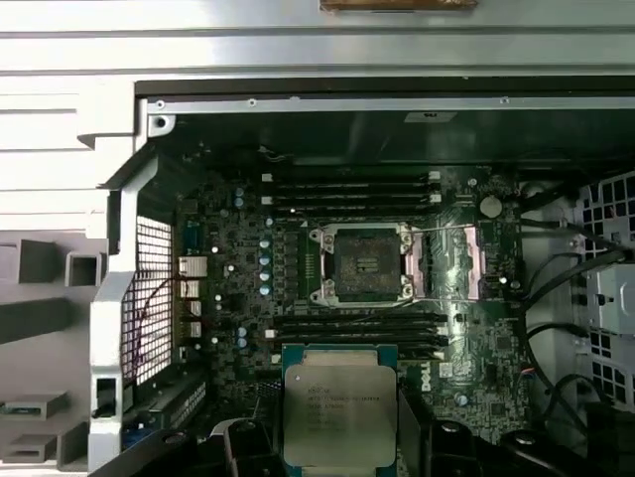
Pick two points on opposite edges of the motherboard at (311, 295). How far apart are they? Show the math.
True size ≈ 29.5 cm
Edges: (178, 289), (514, 305)
Apparent size = √((514 − 178)² + (305 − 289)²) = 336 px
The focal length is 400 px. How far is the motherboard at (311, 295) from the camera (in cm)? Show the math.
Distance = focal length × true size ÷ apparent size = 400 × 29.5 ÷ 336 = 35.1 cm
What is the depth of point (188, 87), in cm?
21.1
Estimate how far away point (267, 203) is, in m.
0.341
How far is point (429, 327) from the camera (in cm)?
34.7
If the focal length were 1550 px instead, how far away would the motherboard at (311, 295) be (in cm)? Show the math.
Distance = focal length × true size ÷ apparent size = 1550 × 29.5 ÷ 336 = 136.1 cm
